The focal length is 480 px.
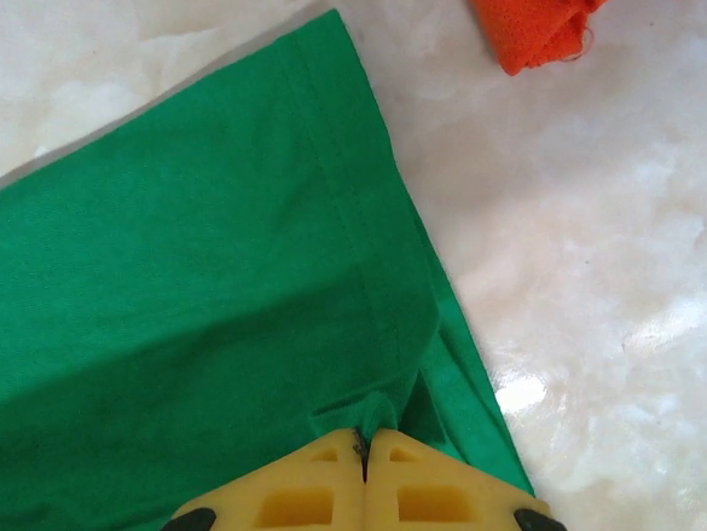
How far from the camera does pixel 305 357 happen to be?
14.9 centimetres

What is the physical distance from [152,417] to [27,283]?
2.24 inches

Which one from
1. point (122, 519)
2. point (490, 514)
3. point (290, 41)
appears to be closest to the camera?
point (490, 514)

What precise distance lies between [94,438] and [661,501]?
0.629 ft

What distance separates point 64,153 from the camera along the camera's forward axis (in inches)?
5.75

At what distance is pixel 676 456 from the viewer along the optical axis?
15.4 centimetres

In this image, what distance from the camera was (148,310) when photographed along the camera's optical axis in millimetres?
147

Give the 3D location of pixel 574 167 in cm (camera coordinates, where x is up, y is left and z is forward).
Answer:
(2.9, -6.6, 14.1)

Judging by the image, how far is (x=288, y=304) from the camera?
0.145 meters

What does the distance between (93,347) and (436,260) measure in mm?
110

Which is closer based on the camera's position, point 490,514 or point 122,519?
point 490,514

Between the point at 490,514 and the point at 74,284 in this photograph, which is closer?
the point at 490,514

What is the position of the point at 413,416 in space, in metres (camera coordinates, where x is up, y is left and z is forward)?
(-0.048, -0.019, 0.149)

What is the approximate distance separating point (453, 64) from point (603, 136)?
49 millimetres

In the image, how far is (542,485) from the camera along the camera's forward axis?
157 mm

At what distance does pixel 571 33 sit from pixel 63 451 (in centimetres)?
19.8

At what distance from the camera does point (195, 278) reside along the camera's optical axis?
5.75 inches

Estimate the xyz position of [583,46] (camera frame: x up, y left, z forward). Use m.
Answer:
(0.063, -0.066, 0.136)

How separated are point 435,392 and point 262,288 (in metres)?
0.063

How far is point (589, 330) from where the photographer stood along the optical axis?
0.487 feet

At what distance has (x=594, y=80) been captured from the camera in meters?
0.137

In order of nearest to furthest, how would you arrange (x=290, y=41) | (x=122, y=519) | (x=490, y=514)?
(x=490, y=514) < (x=290, y=41) < (x=122, y=519)

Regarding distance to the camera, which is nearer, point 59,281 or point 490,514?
point 490,514
